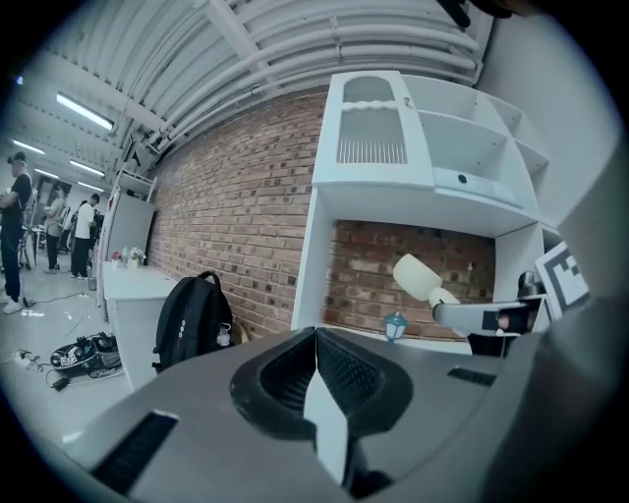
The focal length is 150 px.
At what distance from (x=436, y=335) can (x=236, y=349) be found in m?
0.761

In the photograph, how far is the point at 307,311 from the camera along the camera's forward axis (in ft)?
1.335

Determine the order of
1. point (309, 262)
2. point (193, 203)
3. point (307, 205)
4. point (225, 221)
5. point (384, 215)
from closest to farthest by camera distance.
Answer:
point (309, 262), point (384, 215), point (307, 205), point (225, 221), point (193, 203)

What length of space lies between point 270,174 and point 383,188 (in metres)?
0.749

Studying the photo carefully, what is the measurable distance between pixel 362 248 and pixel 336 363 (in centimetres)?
58.4

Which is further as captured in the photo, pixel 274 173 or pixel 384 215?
pixel 274 173

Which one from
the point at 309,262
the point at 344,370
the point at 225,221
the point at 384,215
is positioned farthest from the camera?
the point at 225,221

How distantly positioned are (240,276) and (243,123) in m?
1.442

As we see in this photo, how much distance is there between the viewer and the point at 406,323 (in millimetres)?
396

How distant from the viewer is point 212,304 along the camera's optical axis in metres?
0.517

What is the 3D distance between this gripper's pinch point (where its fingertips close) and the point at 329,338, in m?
0.021

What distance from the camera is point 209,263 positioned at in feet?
3.009

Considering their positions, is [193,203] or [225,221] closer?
[225,221]

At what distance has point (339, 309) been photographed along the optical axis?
621 mm

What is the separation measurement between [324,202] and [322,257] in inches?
7.06

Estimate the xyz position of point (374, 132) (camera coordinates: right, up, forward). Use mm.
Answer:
(175, 348, 342)

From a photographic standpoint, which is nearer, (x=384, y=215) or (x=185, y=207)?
(x=384, y=215)

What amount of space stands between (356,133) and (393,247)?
1.476 ft

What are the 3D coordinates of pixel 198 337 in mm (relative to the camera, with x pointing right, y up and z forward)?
(-445, -327, 442)

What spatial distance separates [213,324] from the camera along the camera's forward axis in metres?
0.503

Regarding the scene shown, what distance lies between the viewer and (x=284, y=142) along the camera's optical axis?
853mm

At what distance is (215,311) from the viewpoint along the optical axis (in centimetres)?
51.8

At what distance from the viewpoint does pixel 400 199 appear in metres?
0.359

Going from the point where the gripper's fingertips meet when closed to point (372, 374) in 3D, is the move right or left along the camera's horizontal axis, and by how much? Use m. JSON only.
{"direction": "right", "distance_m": 0.019}

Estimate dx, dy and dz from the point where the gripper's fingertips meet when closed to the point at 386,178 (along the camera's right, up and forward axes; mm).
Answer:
(163, 229, 199)

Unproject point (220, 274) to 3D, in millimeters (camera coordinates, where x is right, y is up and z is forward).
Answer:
(-602, -141, 867)

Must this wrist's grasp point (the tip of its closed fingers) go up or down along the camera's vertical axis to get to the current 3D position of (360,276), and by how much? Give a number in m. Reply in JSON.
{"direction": "down", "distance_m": 0.048}
